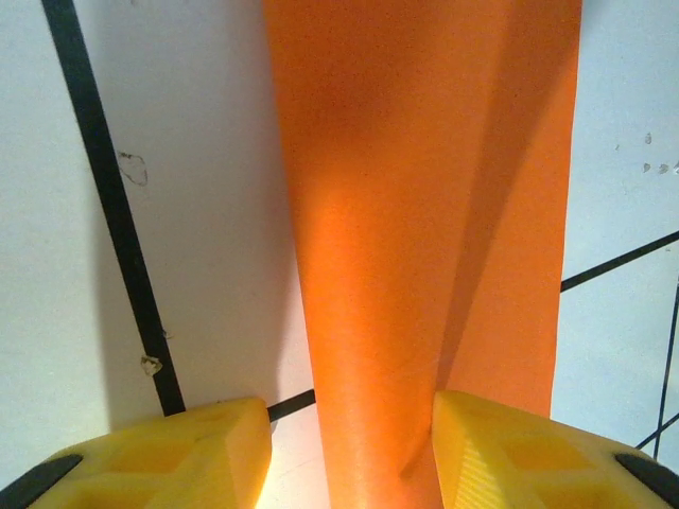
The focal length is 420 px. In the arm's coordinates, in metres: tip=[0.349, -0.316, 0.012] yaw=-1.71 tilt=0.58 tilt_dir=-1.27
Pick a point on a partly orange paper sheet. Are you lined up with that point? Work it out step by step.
Partly orange paper sheet: pixel (425, 111)
Where the gripper would land: (343, 409)
Error right in the picture ≈ 0.019 m
Error up in the picture ≈ 0.064 m
Picture right, in the arm's axes = (cos(yaw), sin(yaw)) = (cos(-1.71), sin(-1.71)) = (-0.139, -0.990)
Picture up, in the arm's axes = (-sin(yaw), cos(yaw)) = (0.990, -0.139)
Move = error right * picture right + error up * picture up = 0.019 * (-0.139, -0.990) + 0.064 * (0.990, -0.139) = (0.061, -0.028) m
Goal = tip + move = (0.349, -0.316) + (0.061, -0.028) = (0.410, -0.344) m
Length of the move = sqrt(0.061^2 + (-0.028)^2) = 0.067 m
Lined up (within 0.02 m)? 0.067 >= 0.02, so no
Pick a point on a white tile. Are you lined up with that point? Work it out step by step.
White tile: pixel (295, 485)
Where the gripper would land: (343, 409)
Error right in the picture ≈ -0.009 m
Error up in the picture ≈ -0.021 m
Picture right, in the arm's axes = (cos(yaw), sin(yaw)) = (cos(-1.71), sin(-1.71)) = (-0.139, -0.990)
Picture up, in the arm's axes = (-sin(yaw), cos(yaw)) = (0.990, -0.139)
Move = error right * picture right + error up * picture up = -0.009 * (-0.139, -0.990) + (-0.021) * (0.990, -0.139) = (-0.020, 0.012) m
Goal = tip + move = (0.349, -0.316) + (-0.020, 0.012) = (0.329, -0.304) m
Length of the move = sqrt((-0.020)^2 + 0.012^2) = 0.023 m
Lined up (within 0.02 m)? 0.023 >= 0.02, so no
